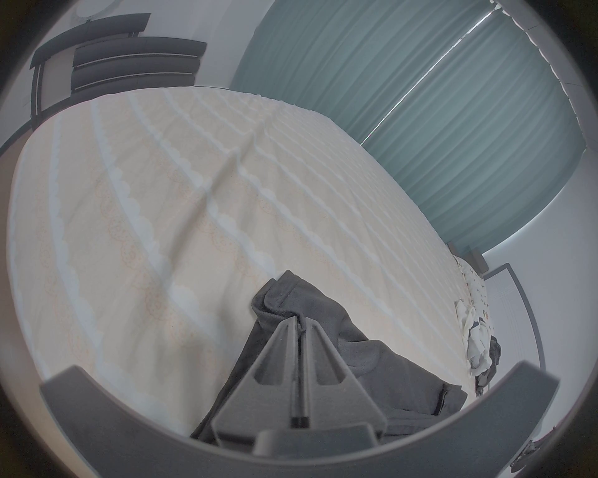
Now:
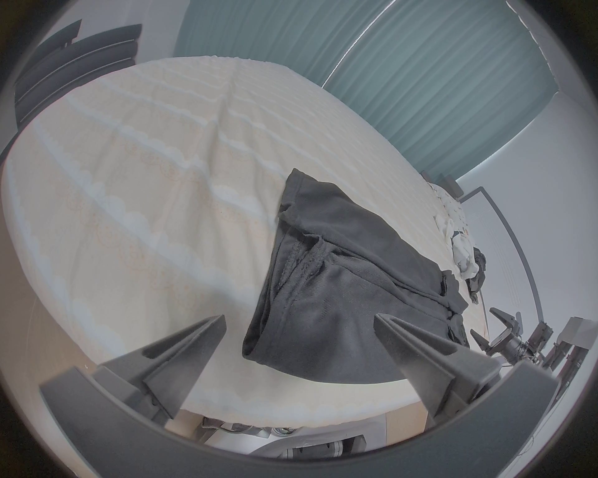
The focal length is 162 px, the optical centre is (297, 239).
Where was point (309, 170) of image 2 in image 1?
[312, 267]
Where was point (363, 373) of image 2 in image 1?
out of view
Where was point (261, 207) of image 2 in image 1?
[225, 328]
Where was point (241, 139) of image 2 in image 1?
[236, 214]
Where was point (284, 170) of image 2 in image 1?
[276, 267]
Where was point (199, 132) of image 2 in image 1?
[186, 199]
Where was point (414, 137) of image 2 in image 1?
[445, 205]
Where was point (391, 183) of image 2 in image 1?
[415, 269]
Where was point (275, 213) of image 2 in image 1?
[241, 339]
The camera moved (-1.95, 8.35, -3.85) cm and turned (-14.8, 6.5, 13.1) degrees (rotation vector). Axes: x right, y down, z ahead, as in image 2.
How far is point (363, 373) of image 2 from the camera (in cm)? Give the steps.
Same point in image 1: out of view, so can't triangulate
Estimated depth ≈ 11.5 cm
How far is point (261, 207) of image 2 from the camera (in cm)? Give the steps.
Same point in image 1: (225, 328)
Lens distortion: too large to triangulate
Estimated depth ≈ 15.7 cm
